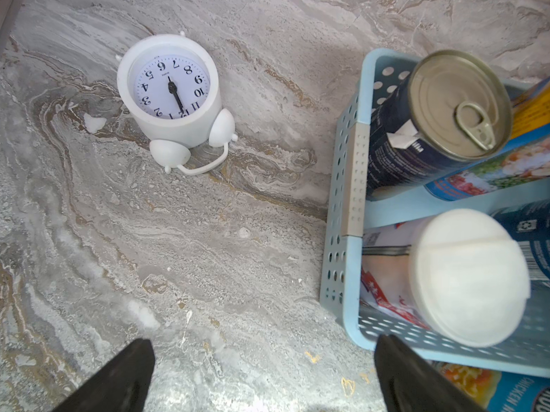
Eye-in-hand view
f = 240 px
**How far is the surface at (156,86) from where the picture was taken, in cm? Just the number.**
21.4

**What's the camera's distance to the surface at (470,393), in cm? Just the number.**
19.8

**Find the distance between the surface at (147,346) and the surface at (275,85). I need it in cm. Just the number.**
25.5

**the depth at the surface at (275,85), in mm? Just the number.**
266

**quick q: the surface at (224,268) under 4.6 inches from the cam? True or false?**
false

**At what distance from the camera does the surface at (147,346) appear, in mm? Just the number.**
86

